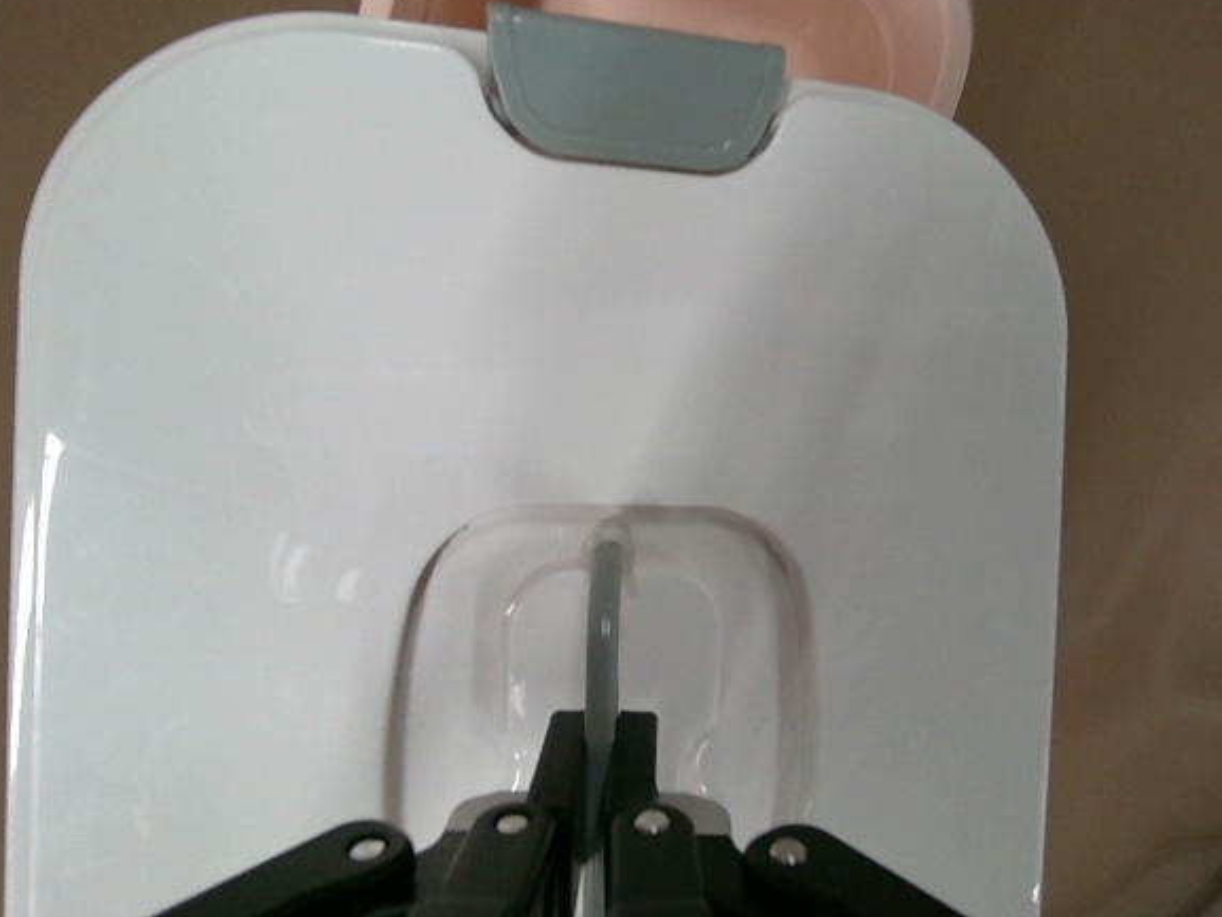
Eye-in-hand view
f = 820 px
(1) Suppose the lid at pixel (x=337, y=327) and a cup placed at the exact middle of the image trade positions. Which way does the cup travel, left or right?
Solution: Left.
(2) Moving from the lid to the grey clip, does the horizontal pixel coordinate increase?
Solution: Yes.
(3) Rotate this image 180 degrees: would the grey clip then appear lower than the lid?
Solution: Yes.
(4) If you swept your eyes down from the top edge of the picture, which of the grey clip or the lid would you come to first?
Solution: The grey clip.
